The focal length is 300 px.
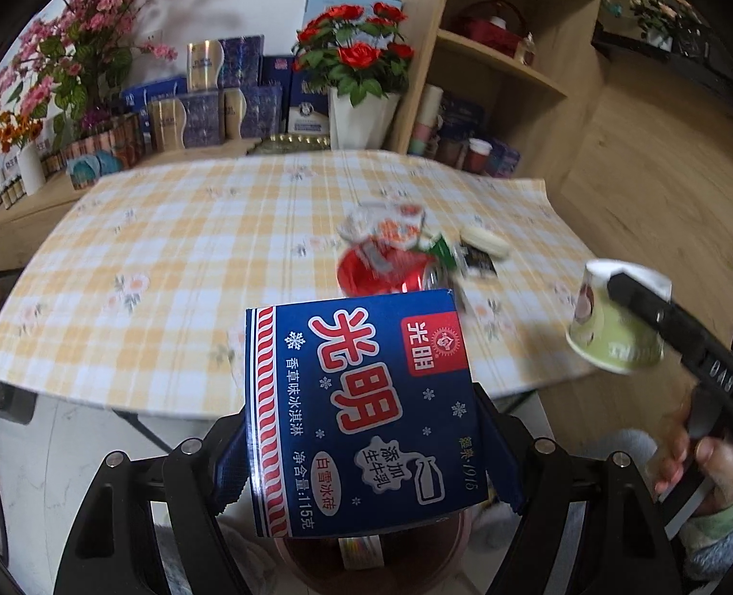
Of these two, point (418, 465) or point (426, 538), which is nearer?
point (418, 465)

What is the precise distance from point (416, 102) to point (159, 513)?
3.693ft

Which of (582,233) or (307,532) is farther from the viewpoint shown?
(582,233)

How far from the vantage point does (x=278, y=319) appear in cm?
10.2

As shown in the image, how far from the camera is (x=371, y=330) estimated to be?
102mm

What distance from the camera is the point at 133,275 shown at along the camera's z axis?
28.7 cm

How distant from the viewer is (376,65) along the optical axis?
479 millimetres

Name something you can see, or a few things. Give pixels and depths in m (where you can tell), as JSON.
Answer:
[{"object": "pinkish-brown trash bin", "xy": [417, 565]}, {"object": "blue ice-cream box", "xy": [364, 407], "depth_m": 0.089}, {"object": "cup", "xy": [619, 325], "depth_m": 0.131}]

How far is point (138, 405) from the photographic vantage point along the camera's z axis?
0.622 ft

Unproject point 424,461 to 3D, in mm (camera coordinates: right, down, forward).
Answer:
(18, 51, 81)

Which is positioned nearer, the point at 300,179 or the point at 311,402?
the point at 311,402

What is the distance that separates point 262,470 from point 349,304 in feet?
0.212

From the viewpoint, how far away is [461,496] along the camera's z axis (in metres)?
0.075

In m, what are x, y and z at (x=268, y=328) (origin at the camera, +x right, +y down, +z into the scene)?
(-0.034, 0.011, 0.100)

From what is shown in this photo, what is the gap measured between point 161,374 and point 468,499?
0.861ft

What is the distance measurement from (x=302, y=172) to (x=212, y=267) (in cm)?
30.1

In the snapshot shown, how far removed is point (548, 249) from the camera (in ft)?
1.698

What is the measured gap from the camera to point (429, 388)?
0.308 ft
